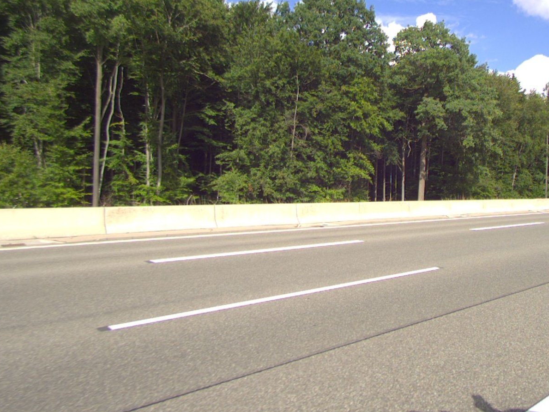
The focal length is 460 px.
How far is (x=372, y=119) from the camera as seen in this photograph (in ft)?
155

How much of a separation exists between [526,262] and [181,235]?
921 cm

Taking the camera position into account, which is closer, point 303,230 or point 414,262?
point 414,262

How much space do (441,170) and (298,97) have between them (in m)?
33.9

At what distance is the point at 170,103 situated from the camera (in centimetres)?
5617

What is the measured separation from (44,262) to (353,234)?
836cm

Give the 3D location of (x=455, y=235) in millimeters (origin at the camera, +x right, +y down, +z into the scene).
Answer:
(5619, 883, 13804)

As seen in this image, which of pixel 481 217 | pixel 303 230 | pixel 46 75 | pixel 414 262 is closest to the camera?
pixel 414 262

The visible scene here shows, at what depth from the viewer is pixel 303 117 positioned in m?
48.1

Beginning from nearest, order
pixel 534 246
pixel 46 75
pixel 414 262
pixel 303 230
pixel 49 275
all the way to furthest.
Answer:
pixel 49 275 < pixel 414 262 < pixel 534 246 < pixel 303 230 < pixel 46 75

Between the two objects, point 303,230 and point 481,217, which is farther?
point 481,217

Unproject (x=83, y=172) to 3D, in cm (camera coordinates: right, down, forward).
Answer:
(-1807, -311, 4541)

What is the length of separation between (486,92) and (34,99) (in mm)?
45522

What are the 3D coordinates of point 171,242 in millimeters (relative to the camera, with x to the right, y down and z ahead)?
(-2659, 899, 12338)

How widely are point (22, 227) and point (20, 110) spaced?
39.6m

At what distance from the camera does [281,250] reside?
1076 cm

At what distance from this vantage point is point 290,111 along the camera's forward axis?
45.3 metres

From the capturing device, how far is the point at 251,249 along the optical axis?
1088cm

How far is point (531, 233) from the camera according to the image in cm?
1407

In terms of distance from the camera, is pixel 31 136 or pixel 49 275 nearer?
pixel 49 275

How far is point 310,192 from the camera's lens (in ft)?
160

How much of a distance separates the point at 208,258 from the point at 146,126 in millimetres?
41269

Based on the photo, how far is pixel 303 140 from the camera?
1872 inches
